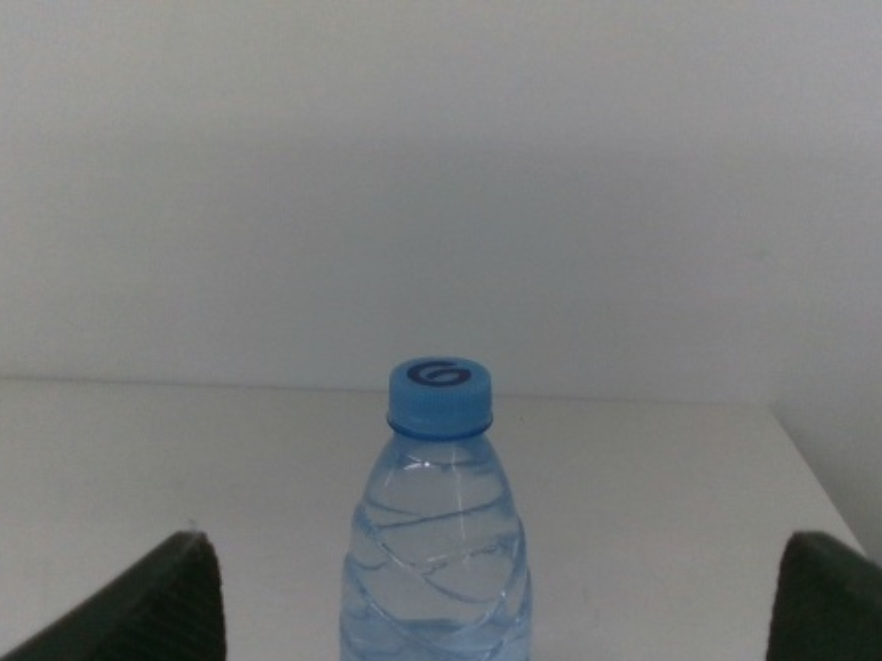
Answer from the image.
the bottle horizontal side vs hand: left
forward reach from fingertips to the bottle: 12.7 cm
